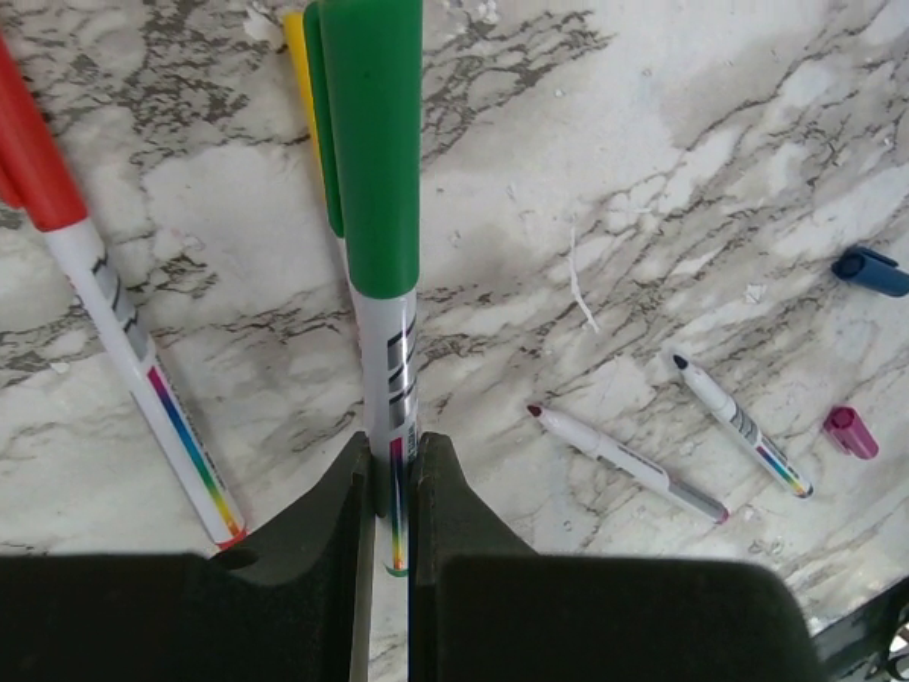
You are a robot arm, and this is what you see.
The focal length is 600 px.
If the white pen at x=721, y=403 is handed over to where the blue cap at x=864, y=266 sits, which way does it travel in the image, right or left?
Right
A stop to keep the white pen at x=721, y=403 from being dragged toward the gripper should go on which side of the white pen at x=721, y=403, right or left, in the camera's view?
Left
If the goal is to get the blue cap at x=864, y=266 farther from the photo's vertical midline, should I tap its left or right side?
Left
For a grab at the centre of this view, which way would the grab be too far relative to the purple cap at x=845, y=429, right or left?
Left
